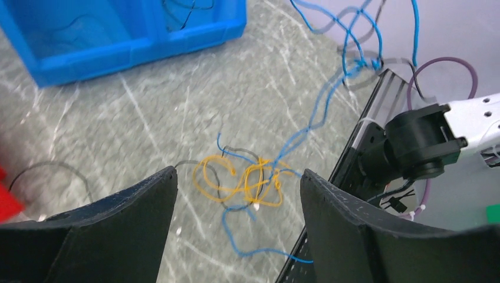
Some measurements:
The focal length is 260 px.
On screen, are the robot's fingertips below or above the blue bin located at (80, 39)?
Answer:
below
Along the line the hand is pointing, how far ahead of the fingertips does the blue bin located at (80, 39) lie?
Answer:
approx. 26.5 cm
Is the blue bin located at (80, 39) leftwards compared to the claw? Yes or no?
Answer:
yes
